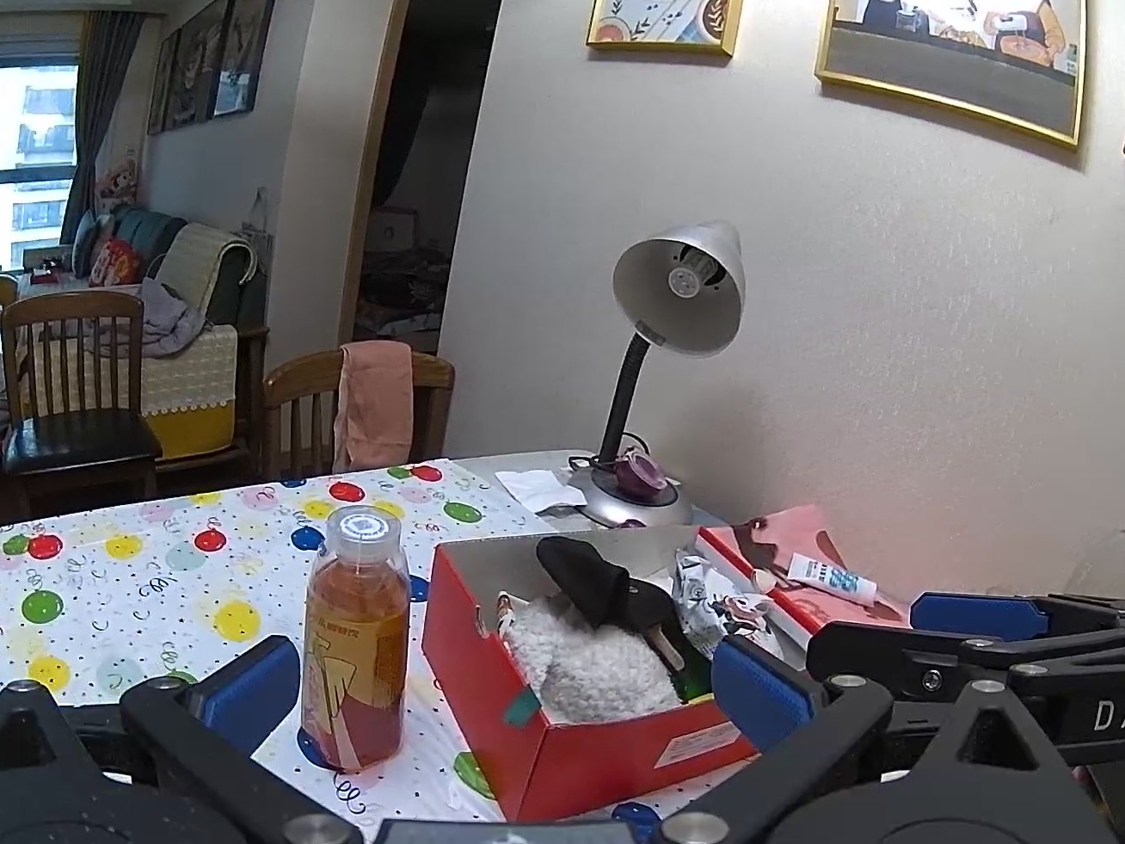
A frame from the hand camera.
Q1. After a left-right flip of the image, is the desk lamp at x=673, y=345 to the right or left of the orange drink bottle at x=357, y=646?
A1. Left.

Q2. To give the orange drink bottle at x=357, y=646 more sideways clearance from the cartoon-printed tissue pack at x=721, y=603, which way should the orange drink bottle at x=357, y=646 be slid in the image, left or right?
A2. Left.

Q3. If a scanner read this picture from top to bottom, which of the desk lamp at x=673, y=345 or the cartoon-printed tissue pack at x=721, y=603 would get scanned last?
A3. The cartoon-printed tissue pack.

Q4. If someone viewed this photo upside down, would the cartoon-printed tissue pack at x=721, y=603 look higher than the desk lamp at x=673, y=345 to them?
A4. Yes.

